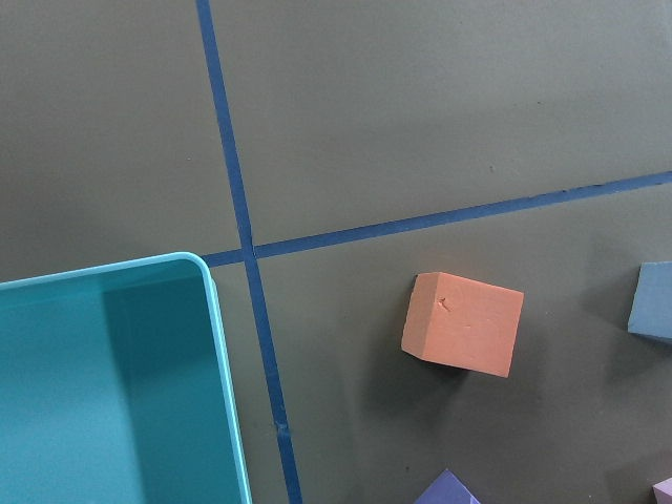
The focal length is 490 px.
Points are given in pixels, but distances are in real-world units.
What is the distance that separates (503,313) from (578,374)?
0.403ft

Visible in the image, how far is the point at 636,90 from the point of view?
1.400 ft

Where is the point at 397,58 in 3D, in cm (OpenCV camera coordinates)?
(5.0, -16.1, 39.9)

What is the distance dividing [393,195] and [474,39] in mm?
152

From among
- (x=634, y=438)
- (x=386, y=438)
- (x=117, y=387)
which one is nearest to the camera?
(x=117, y=387)

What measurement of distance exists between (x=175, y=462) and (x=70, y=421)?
0.080m

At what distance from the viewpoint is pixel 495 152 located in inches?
15.97

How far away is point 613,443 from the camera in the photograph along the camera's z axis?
0.405 metres

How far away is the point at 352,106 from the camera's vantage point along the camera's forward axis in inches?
15.42

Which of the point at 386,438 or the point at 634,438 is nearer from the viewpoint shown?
the point at 386,438

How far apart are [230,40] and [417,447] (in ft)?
1.151

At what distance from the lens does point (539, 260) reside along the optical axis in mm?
405

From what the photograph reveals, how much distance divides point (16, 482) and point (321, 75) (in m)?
0.375

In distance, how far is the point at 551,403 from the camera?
40.0 cm

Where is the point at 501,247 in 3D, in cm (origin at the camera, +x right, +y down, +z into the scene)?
(13.5, -0.6, 40.1)

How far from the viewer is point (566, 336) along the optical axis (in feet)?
1.328

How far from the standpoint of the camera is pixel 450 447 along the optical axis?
38.6cm

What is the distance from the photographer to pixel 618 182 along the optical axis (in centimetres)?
41.9

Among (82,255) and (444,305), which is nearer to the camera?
(444,305)

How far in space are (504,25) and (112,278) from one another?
367mm

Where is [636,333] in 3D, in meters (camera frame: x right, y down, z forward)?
(0.251, 0.066, 0.408)

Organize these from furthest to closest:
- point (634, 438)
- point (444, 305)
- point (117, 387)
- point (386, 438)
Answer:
point (634, 438) > point (386, 438) > point (117, 387) > point (444, 305)
